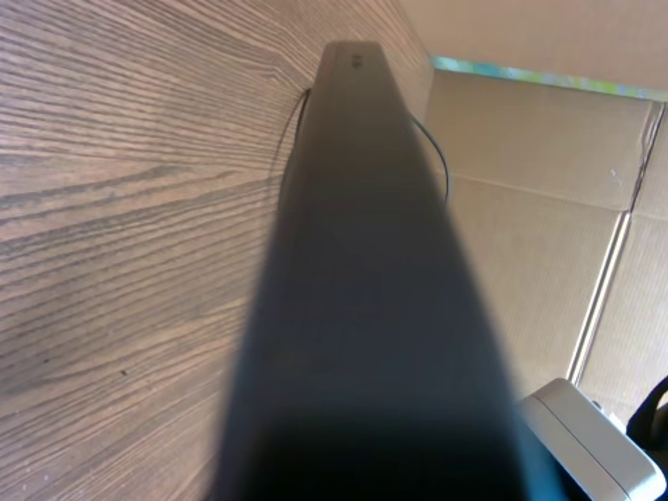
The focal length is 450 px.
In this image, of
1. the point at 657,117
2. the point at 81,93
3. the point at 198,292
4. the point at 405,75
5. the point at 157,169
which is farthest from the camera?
the point at 657,117

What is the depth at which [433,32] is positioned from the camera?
0.749 m

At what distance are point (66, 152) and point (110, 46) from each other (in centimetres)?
6.0

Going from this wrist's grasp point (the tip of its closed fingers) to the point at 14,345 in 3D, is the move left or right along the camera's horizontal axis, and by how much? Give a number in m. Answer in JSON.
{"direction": "left", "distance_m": 0.164}

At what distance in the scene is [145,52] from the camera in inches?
10.31

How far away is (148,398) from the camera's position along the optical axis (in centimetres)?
33.9

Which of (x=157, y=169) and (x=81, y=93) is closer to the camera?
(x=81, y=93)

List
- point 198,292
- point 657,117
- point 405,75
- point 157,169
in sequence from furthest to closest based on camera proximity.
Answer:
point 657,117
point 405,75
point 198,292
point 157,169

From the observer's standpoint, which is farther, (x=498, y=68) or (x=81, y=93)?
(x=498, y=68)

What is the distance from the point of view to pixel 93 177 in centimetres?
25.1

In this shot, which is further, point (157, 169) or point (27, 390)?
point (157, 169)

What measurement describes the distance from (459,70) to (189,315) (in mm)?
811

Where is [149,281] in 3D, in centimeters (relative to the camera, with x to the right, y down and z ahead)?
(-12.4, 2.1, 31.0)

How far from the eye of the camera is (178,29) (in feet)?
0.920

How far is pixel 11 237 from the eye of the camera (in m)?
0.218

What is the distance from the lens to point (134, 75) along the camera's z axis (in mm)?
259

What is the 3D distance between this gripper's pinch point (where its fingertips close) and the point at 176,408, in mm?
323

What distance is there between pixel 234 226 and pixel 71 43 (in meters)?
0.190

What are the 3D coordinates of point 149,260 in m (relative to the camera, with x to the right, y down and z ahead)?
(-0.122, 0.007, 0.306)

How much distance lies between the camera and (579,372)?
3.036 ft

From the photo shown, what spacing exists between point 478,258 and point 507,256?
0.061 metres

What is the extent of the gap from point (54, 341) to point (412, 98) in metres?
0.740

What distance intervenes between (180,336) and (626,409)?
0.947 metres

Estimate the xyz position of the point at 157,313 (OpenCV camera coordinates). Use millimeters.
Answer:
(-124, 45, 326)

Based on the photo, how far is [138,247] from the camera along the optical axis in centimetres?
29.4

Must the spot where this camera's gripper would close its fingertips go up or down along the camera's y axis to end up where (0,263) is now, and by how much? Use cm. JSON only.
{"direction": "up", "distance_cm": 2.8}

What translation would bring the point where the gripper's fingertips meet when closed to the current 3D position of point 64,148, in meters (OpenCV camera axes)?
(-0.138, -0.085, 0.136)
